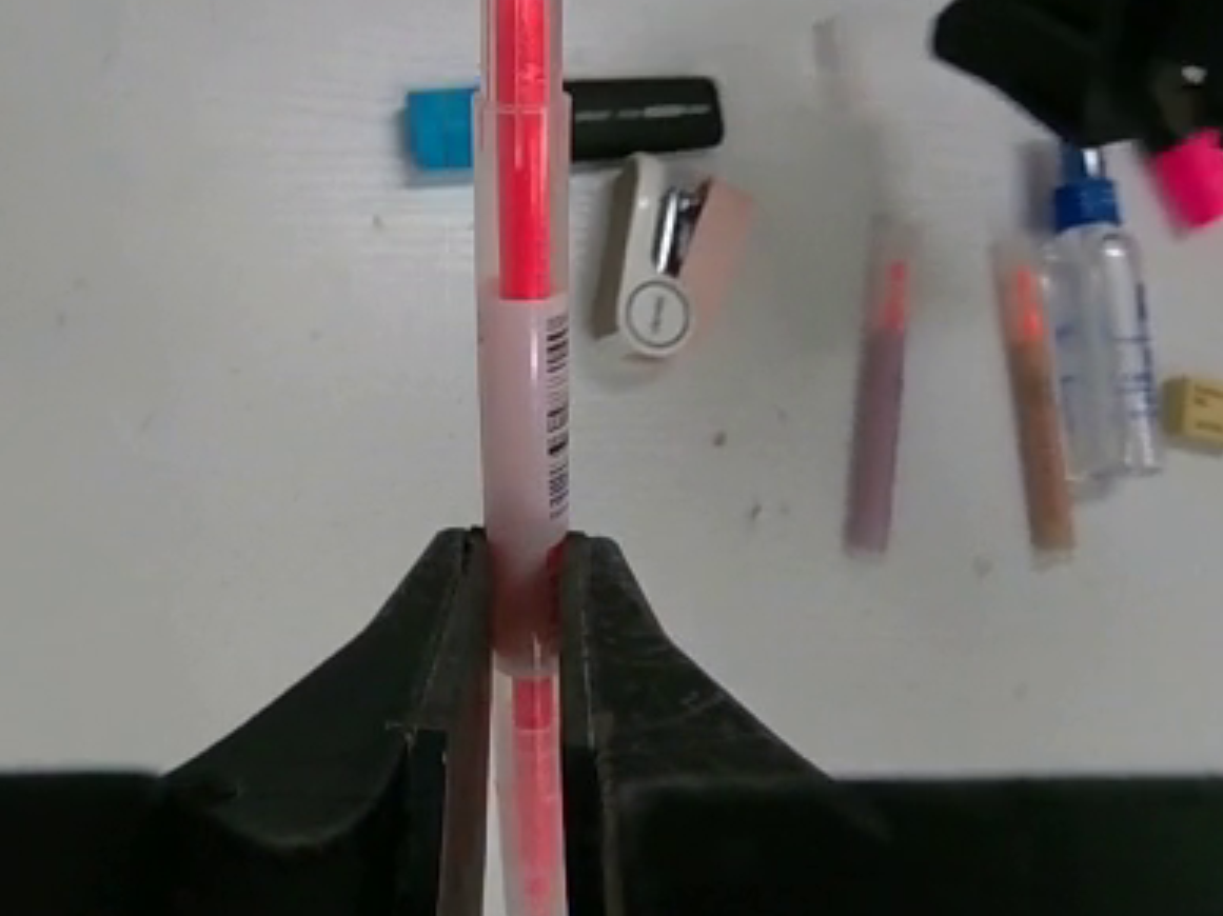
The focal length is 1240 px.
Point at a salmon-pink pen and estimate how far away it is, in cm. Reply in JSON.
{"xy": [523, 105], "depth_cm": 12.4}
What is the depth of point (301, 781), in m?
0.076
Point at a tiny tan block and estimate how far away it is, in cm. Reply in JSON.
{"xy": [1211, 412], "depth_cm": 45.5}
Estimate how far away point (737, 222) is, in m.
0.399
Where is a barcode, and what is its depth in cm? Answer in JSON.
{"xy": [557, 326], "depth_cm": 13.4}
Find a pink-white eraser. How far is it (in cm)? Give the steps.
Position in the image: (1202, 191)
Endpoints: (1179, 146), (1218, 218)
Size in the image = sqrt((1218 - 1179)^2 + (218 - 146)^2) = 82 px
Real size: about 3.1 cm
Depth = focal length * real size / size in the image = 1240 * 3.1 / 82 = 46.9 cm
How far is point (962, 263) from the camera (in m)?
0.445
